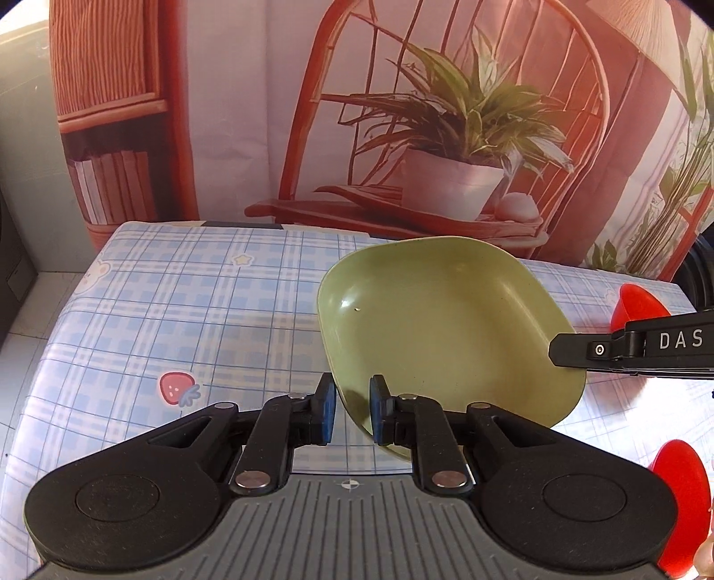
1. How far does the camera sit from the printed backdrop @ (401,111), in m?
0.32 meters.
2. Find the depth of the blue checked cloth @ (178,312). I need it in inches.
9 inches.
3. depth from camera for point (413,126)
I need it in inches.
13 inches.
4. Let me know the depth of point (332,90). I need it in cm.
29 centimeters.
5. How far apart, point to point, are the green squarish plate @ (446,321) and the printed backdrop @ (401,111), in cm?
25 centimeters.
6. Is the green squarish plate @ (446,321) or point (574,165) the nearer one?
The green squarish plate @ (446,321).
